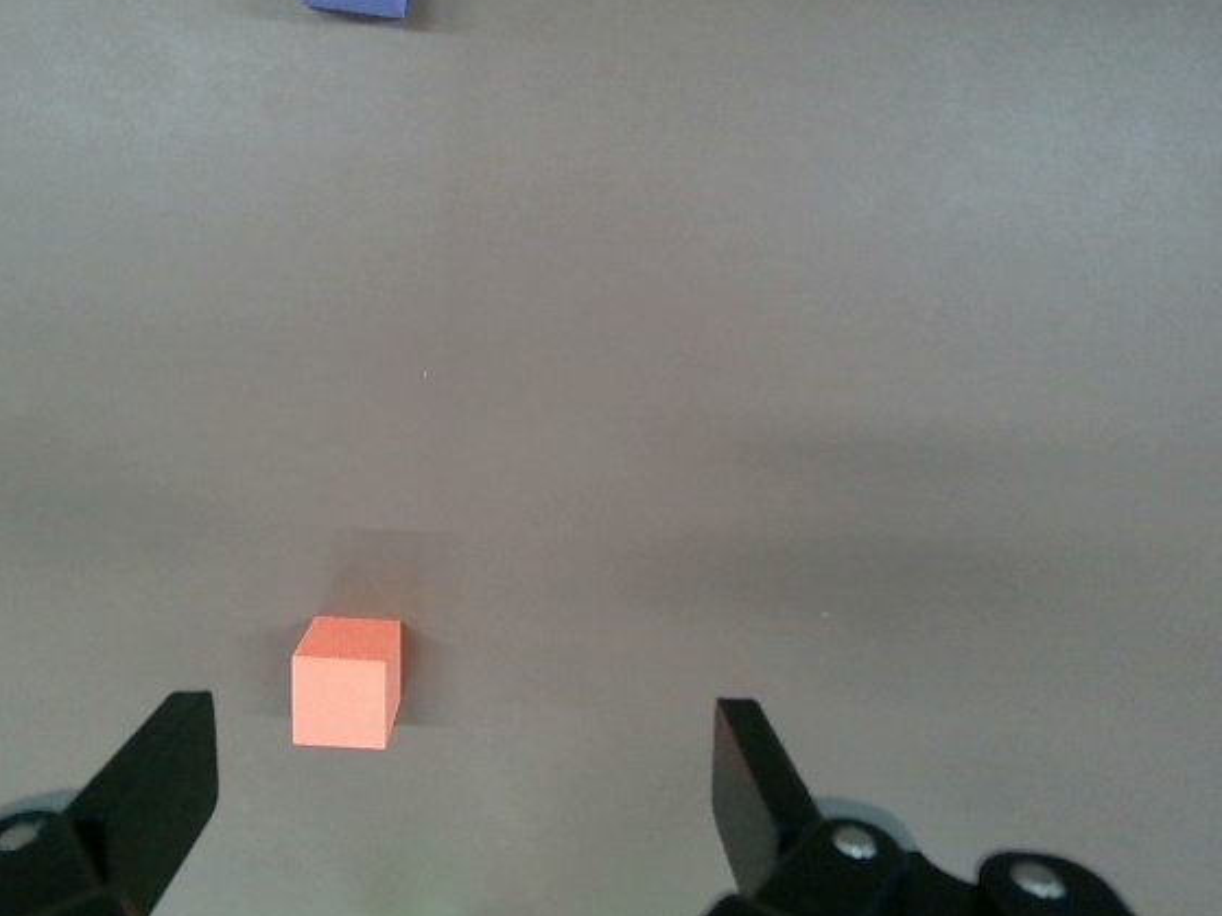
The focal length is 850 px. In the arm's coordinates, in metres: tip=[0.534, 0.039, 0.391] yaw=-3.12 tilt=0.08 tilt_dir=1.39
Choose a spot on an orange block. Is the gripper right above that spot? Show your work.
Orange block: at (344, 670)
Where the gripper would land: (514, 382)
Error right in the image ≈ -0.109 m
Error up in the image ≈ -0.173 m
Image right, in the arm's axes = (cos(yaw), sin(yaw)) = (cos(-3.12), sin(-3.12)) = (-1.000, -0.022)
Image up, in the arm's axes = (-sin(yaw), cos(yaw)) = (0.022, -1.000)
Move = error right × image right + error up × image up = -0.109 × (-1.000, -0.022) + (-0.173) × (0.022, -1.000) = (0.105, 0.175) m
Goal = tip + move = (0.534, 0.039) + (0.105, 0.175) = (0.639, 0.214) m
Length of the move = √(0.105² + 0.175²) = 0.204 m
Lined up (within 0.02 m)? 0.204 ≥ 0.02, so no
